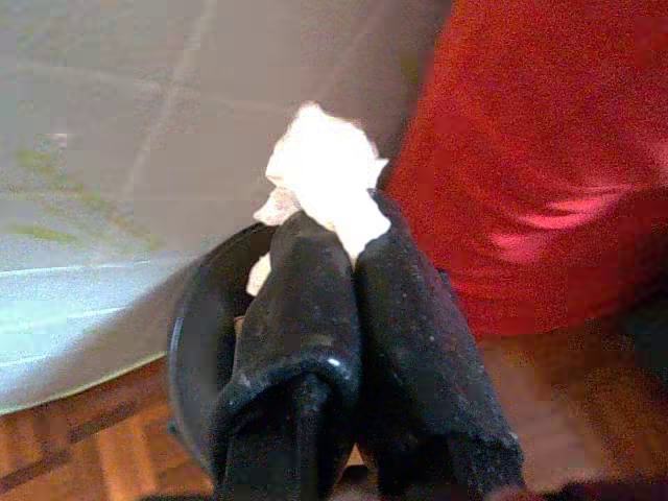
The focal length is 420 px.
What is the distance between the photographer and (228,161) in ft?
0.965

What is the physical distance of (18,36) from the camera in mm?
162

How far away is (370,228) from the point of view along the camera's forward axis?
73 mm

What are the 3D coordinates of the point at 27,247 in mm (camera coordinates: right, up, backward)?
(-208, -2, -287)

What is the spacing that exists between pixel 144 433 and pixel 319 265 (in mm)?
806

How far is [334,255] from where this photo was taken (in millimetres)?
66

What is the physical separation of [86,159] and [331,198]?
214mm

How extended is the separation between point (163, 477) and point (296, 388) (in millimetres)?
797

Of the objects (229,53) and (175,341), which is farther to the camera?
(175,341)

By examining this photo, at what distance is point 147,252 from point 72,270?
0.058 meters

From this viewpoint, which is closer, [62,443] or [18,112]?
[18,112]

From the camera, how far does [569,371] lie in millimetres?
798

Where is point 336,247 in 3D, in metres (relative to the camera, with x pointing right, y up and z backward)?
(0.001, 0.000, -0.068)

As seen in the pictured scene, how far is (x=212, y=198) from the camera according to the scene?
33.2cm

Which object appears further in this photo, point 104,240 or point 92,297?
point 92,297

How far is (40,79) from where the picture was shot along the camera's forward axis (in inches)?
7.14

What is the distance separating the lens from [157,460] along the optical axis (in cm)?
71.3

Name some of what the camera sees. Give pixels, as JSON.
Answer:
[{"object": "crumpled white paper wad", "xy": [321, 172]}]
